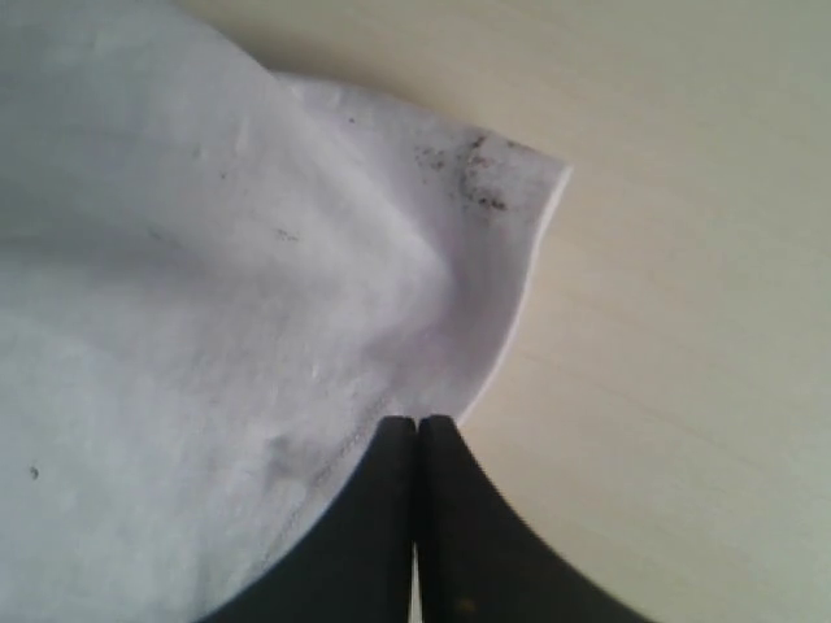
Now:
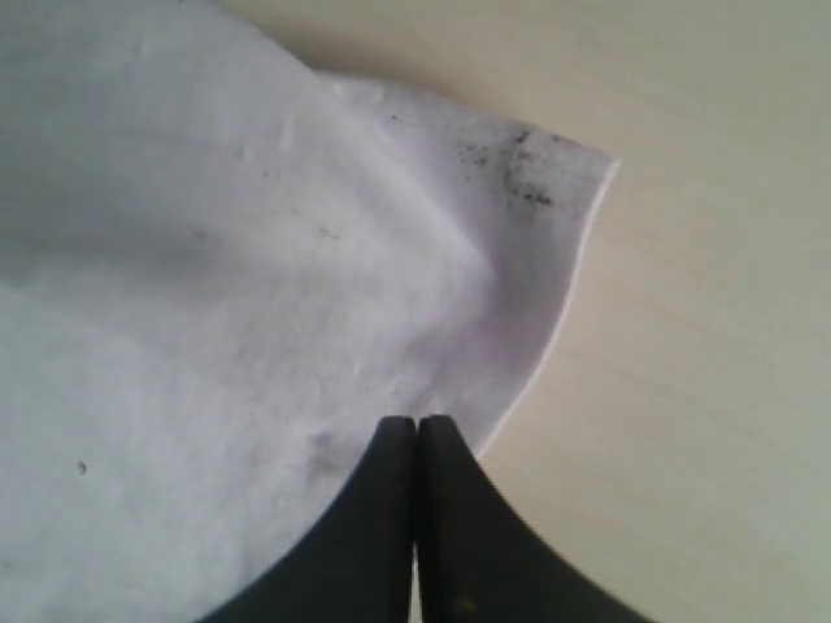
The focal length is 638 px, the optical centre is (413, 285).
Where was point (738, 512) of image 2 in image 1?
[696, 511]
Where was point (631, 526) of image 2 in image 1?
[593, 526]
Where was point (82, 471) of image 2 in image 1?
[34, 476]
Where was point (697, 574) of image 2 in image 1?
[657, 573]
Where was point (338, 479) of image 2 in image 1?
[297, 482]
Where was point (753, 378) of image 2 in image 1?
[711, 380]
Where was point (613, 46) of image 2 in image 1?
[578, 52]
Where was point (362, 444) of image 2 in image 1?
[327, 447]
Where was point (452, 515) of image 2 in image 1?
on the gripper
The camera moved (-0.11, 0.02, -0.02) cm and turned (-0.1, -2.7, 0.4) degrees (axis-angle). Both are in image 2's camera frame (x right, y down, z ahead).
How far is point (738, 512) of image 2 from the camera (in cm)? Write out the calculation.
Same point in image 1: (696, 511)
Lens distortion: small
Corrected for the turn = (696, 511) rotated by (0.1, 2.7, -0.4) degrees = (734, 513)
Parallax in x = 734 - 738 = -4 px, too small to triangulate
Depth ≈ 16.7 cm
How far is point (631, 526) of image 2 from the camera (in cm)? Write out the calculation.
Same point in image 1: (593, 526)
Lens distortion: small
Corrected for the turn = (593, 526) rotated by (0.1, 2.7, -0.4) degrees = (627, 527)
Parallax in x = 627 - 631 = -4 px, too small to triangulate
Depth ≈ 17.1 cm
